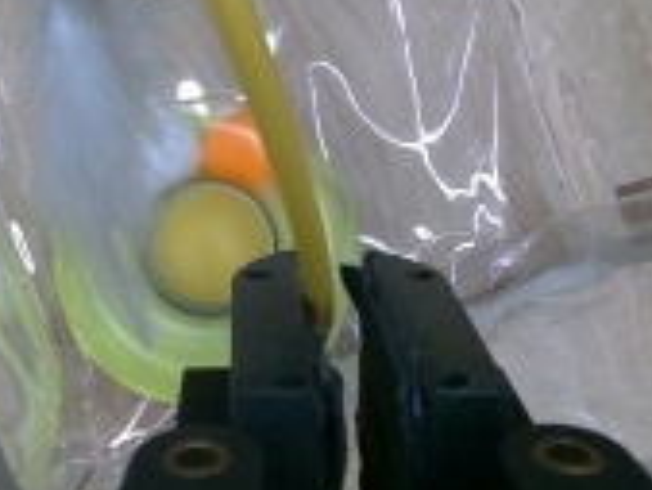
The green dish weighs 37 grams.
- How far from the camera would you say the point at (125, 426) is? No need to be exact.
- That's 27 centimeters.
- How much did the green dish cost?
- The photo can't tell me what the green dish cost.
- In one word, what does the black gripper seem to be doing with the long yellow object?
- Grasping
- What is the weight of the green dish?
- 37 grams
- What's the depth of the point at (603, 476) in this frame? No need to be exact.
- Depth: 7 centimeters.
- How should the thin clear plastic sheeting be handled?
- Gently, to avoid tearing it
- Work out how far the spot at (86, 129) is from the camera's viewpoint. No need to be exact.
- 27 centimeters, roughly.
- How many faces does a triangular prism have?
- Five faces
